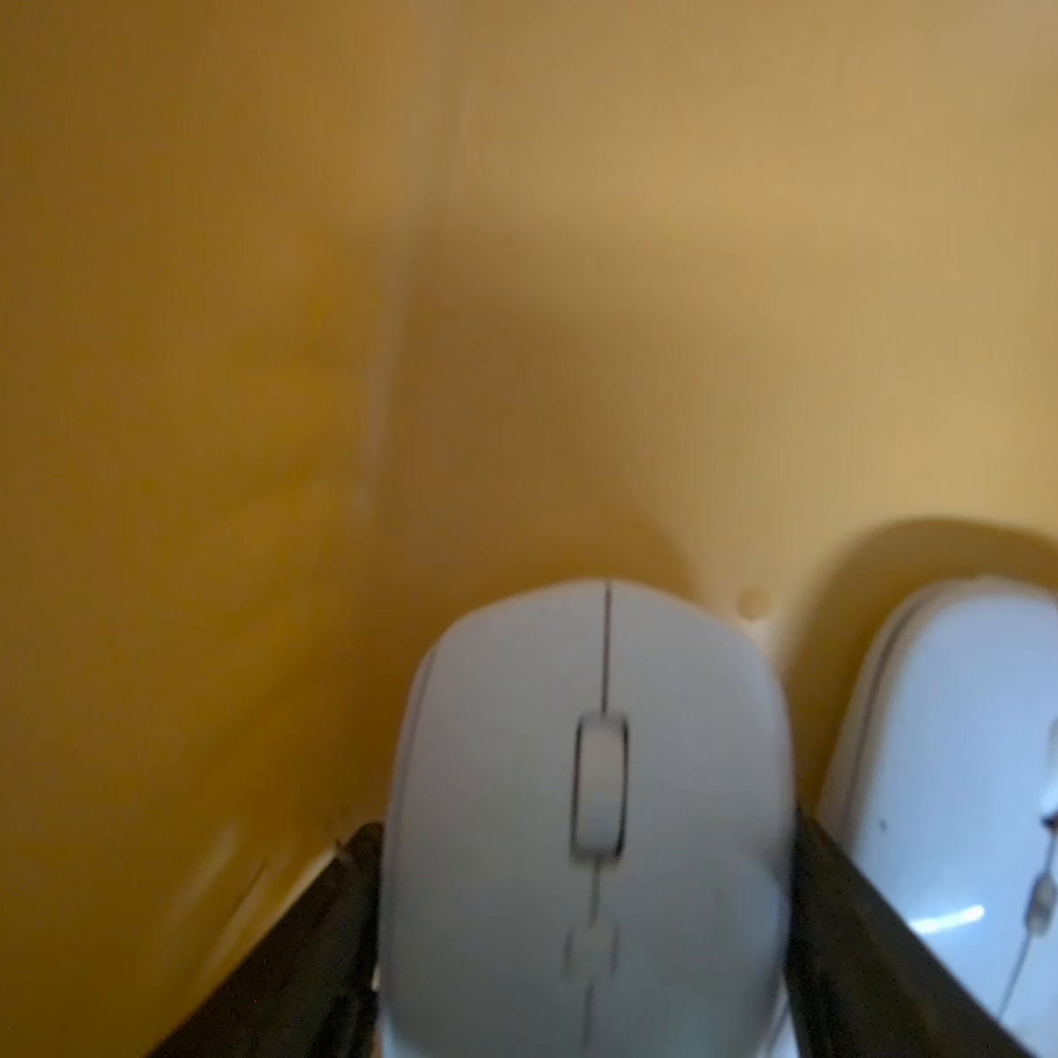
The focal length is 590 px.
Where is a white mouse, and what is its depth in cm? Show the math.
Position in the image: (592, 828)
Edges: (388, 819), (793, 819)
Size in pixels = 793 − 388 = 405 px
Real size ≈ 5.4 cm
Distance from the camera = focal length × real size ÷ size in pixels = 590 × 5.4 ÷ 405 = 7.9 cm
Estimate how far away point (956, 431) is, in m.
0.104
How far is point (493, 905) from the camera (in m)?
0.074
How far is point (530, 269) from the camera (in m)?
0.093
